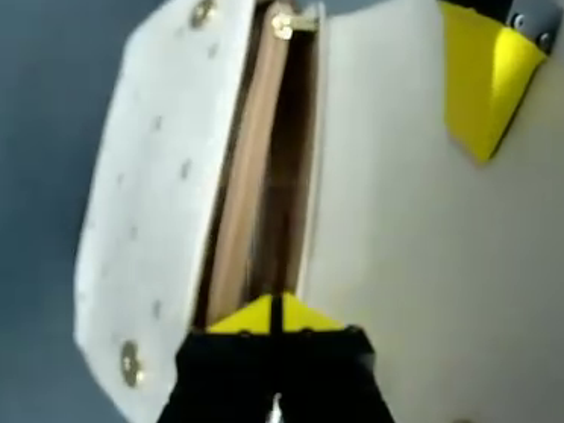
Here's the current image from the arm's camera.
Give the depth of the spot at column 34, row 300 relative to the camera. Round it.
17 cm.

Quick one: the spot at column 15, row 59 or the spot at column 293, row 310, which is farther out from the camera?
The spot at column 15, row 59.

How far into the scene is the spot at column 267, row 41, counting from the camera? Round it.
11 cm.

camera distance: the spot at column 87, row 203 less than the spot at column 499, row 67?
Nope.

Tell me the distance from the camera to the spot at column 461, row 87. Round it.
7 cm.

